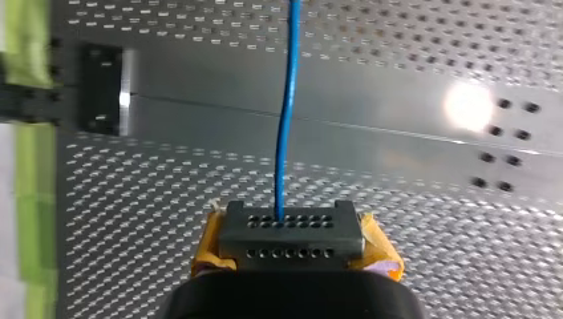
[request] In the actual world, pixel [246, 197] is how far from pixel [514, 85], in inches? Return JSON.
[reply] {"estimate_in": 12.6}
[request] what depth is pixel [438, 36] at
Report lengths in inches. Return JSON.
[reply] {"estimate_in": 16.5}
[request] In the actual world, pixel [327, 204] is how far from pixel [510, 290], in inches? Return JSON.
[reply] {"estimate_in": 9.8}
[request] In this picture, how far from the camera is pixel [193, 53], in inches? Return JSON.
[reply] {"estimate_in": 17.4}
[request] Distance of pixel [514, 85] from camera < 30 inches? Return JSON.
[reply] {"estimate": true}
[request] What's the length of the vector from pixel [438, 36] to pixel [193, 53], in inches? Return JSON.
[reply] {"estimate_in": 10.3}
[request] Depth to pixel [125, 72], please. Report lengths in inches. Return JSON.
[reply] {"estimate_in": 17.6}
